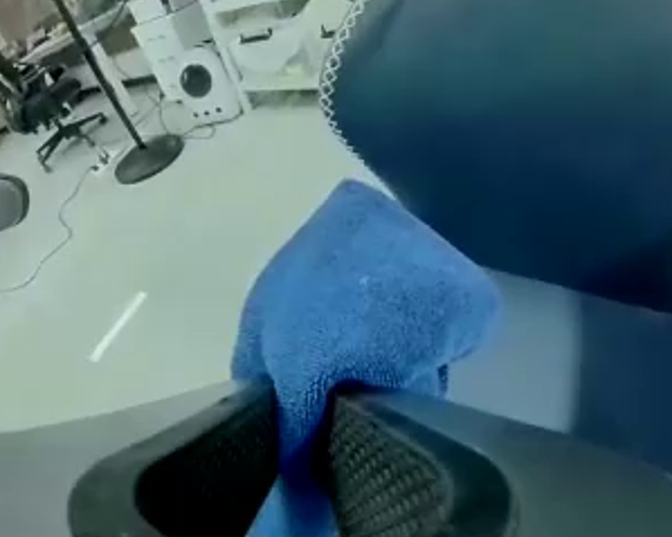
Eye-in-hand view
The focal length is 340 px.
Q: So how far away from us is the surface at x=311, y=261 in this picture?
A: 4.4 inches
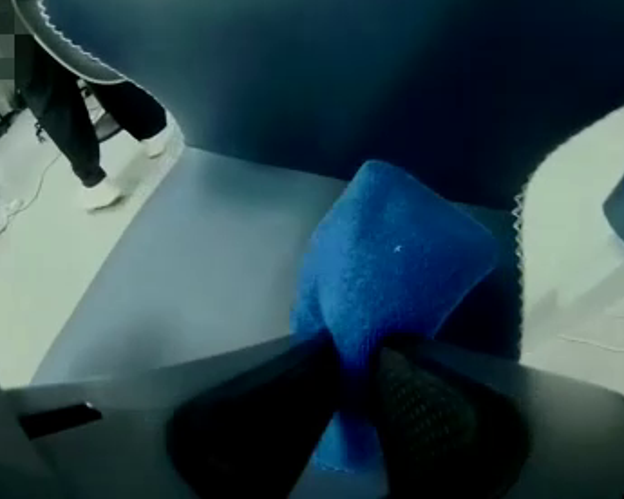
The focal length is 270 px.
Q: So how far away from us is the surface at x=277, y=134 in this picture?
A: 8.8 inches
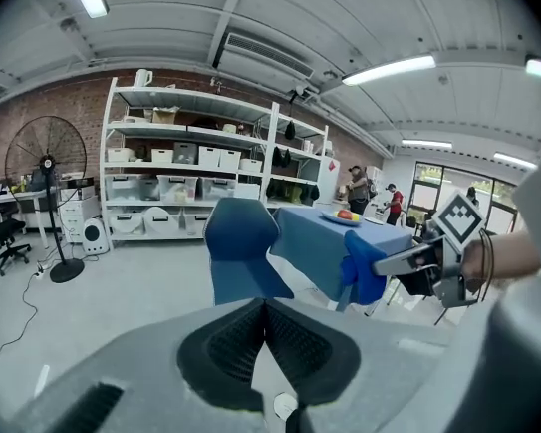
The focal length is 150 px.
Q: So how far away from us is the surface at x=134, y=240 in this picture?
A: 60.4 inches
